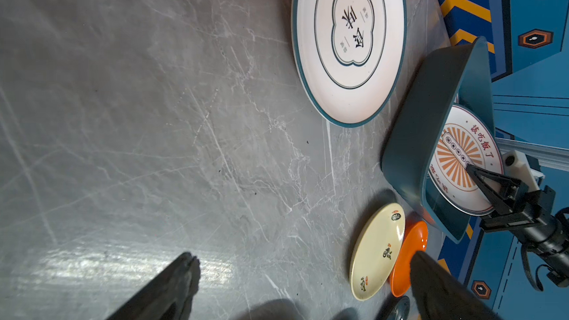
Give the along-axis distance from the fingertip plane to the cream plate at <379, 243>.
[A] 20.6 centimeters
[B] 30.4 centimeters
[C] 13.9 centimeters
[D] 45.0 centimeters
A
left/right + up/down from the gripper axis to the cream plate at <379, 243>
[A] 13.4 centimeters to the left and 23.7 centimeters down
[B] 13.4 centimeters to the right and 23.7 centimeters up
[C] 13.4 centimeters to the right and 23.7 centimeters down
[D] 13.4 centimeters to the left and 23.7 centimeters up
C
